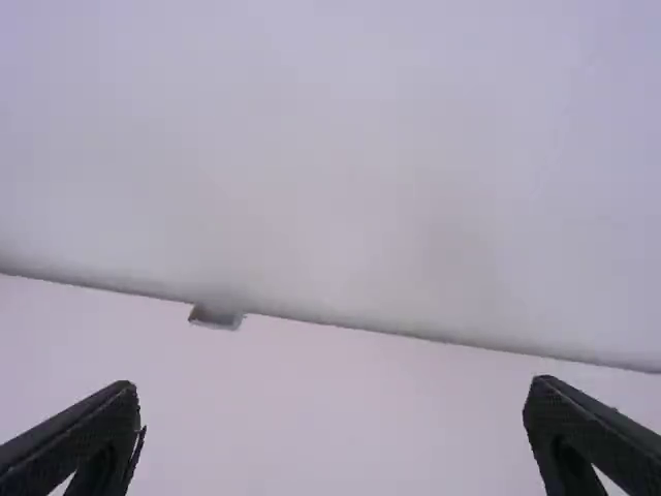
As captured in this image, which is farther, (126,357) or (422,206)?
(126,357)

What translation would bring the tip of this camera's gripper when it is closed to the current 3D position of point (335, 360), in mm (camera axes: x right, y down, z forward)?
(3, 93, 388)

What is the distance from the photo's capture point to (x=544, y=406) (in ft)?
0.285

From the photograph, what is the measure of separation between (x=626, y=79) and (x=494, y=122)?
10.0 centimetres

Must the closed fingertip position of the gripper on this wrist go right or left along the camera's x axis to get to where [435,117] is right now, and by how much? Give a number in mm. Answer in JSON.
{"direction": "right", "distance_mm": 91}

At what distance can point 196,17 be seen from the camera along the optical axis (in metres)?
0.332

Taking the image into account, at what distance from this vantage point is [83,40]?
0.358 m

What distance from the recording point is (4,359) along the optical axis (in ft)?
1.460

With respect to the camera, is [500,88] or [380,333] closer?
[500,88]

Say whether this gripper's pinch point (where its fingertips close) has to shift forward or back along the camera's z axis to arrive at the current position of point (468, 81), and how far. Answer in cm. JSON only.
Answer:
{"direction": "forward", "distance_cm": 23.9}

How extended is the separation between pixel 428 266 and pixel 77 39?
40.8cm

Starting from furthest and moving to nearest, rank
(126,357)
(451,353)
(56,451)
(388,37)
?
(451,353)
(126,357)
(388,37)
(56,451)

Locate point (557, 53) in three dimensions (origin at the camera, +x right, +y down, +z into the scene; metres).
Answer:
(0.176, -0.156, 0.312)

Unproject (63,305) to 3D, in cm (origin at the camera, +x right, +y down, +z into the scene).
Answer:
(-34.0, 6.7, 50.9)

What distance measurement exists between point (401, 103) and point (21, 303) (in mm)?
515

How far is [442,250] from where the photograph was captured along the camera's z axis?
0.447m

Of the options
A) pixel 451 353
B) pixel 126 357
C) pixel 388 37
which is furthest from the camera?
pixel 451 353

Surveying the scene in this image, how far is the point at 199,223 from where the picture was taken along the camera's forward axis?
0.471 m

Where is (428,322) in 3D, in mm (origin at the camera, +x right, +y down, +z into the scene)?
(124, 90, 520)

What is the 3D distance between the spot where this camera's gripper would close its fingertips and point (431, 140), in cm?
32.1

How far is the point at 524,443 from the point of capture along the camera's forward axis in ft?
1.379

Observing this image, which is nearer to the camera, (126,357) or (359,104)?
(359,104)

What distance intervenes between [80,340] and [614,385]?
640mm

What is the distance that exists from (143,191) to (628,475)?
480 millimetres

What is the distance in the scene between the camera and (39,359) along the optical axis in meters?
0.449

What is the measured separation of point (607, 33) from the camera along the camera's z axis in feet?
0.981

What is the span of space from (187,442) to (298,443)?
10.9cm
